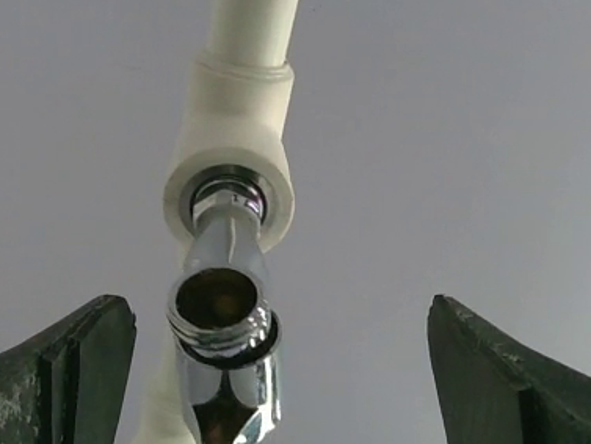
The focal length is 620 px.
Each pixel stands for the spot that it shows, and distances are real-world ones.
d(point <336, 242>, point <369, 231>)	3 centimeters
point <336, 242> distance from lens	60 centimeters
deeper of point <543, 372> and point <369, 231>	point <369, 231>
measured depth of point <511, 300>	64 centimeters
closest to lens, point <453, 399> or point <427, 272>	point <453, 399>
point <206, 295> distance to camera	12 centimeters
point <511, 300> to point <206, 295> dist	58 centimeters
